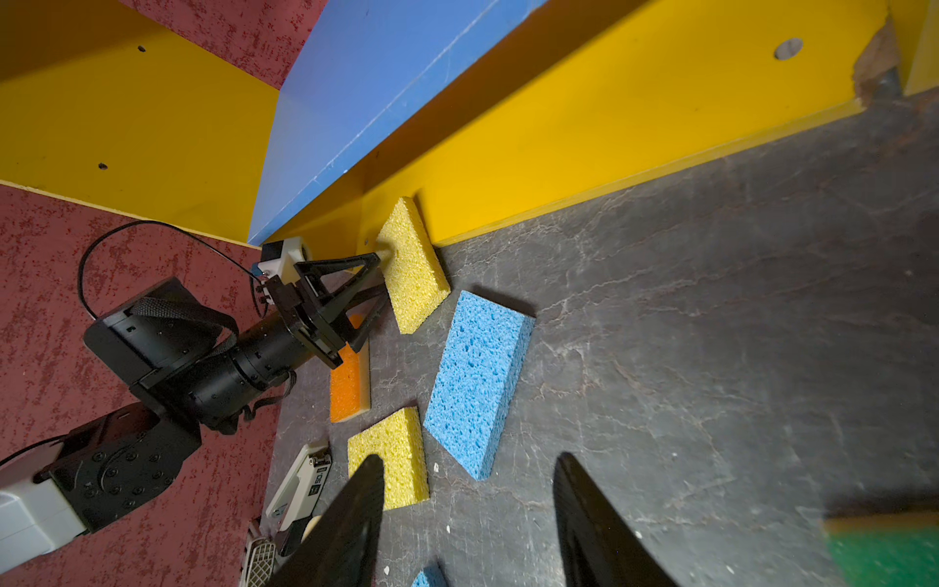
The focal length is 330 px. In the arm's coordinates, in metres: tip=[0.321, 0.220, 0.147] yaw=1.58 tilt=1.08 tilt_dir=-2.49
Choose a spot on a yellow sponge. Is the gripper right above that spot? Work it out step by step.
Yellow sponge: pixel (392, 439)
Spot straight below the gripper: (648, 444)
Error right in the picture ≈ -0.228 m
Error up in the picture ≈ -0.012 m
Picture right, in the arm's axes = (cos(yaw), sin(yaw)) = (cos(1.58), sin(1.58)) = (-0.009, 1.000)
Picture up, in the arm's axes = (-sin(yaw), cos(yaw)) = (-1.000, -0.009)
Move = error right * picture right + error up * picture up = -0.228 * (-0.009, 1.000) + (-0.012) * (-1.000, -0.009) = (0.014, -0.228) m
New position = tip + move = (0.321, 0.220) + (0.014, -0.228) = (0.335, -0.008) m
Distance to move = sqrt(0.014^2 + (-0.228)^2) = 0.228 m
Lined up (within 0.02 m)? 0.228 >= 0.02, so no
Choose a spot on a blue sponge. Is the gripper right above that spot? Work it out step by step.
Blue sponge: pixel (490, 333)
Spot straight below the gripper: (648, 444)
Error right in the picture ≈ -0.099 m
Error up in the picture ≈ 0.069 m
Picture right, in the arm's axes = (cos(yaw), sin(yaw)) = (cos(1.58), sin(1.58)) = (-0.009, 1.000)
Picture up, in the arm's axes = (-sin(yaw), cos(yaw)) = (-1.000, -0.009)
Move = error right * picture right + error up * picture up = -0.099 * (-0.009, 1.000) + 0.069 * (-1.000, -0.009) = (-0.068, -0.100) m
New position = tip + move = (0.321, 0.220) + (-0.068, -0.100) = (0.253, 0.120) m
Distance to move = sqrt((-0.068)^2 + (-0.100)^2) = 0.121 m
Lined up (within 0.02 m)? 0.121 >= 0.02, so no
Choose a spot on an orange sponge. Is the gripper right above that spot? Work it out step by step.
Orange sponge: pixel (350, 394)
Spot straight below the gripper: (648, 444)
Error right in the picture ≈ -0.318 m
Error up in the picture ≈ 0.028 m
Picture right, in the arm's axes = (cos(yaw), sin(yaw)) = (cos(1.58), sin(1.58)) = (-0.009, 1.000)
Picture up, in the arm's axes = (-sin(yaw), cos(yaw)) = (-1.000, -0.009)
Move = error right * picture right + error up * picture up = -0.318 * (-0.009, 1.000) + 0.028 * (-1.000, -0.009) = (-0.025, -0.318) m
New position = tip + move = (0.321, 0.220) + (-0.025, -0.318) = (0.296, -0.098) m
Distance to move = sqrt((-0.025)^2 + (-0.318)^2) = 0.319 m
Lined up (within 0.02 m)? 0.319 >= 0.02, so no
